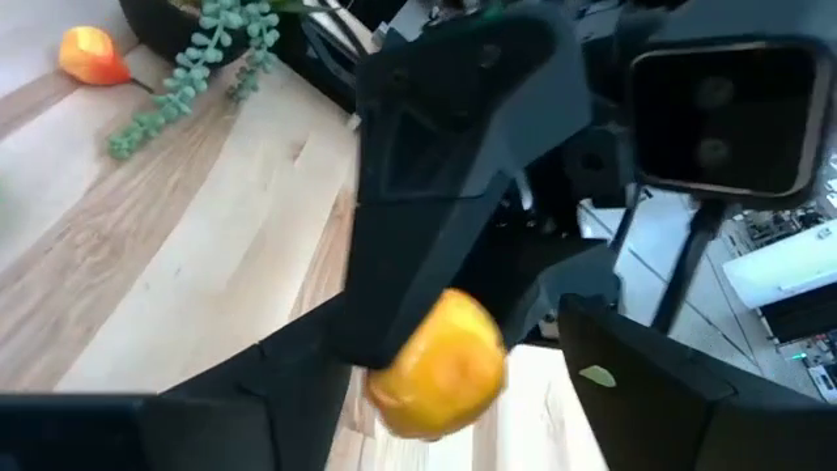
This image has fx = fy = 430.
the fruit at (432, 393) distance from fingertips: 34mm
